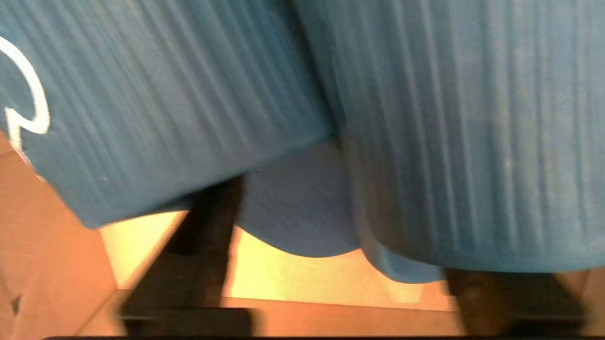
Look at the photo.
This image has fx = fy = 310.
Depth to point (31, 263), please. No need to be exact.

About 22cm.

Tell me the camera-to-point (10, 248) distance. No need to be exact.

About 21cm.

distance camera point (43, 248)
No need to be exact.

About 22cm.

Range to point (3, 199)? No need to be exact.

About 20cm.

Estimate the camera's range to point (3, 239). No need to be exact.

About 21cm.

